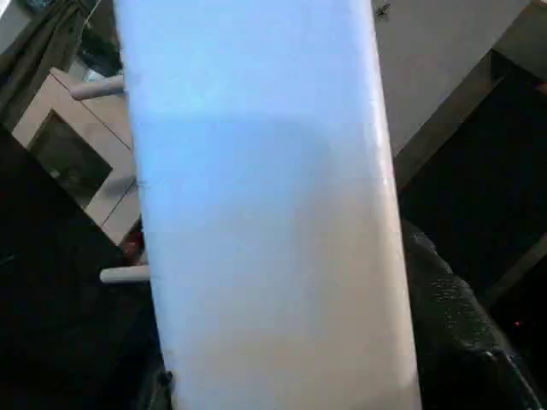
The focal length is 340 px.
Seen from the camera, the point at column 187, row 336 lies at a depth of 7.0 centimetres.
Looking through the camera, the point at column 196, row 336 is about 7.0 centimetres away.
The depth of the point at column 186, row 259 is 7.0 centimetres.
The estimated distance from the point at column 205, row 283 to the point at column 196, row 336 is 1.2 centimetres.
Measured from the camera, the point at column 205, row 283 is 7.0 centimetres away.
The point at column 213, row 315 and the point at column 186, row 259 are 1.3 centimetres apart.
Along the camera's viewing axis, the point at column 213, row 315 is 7.0 centimetres out.
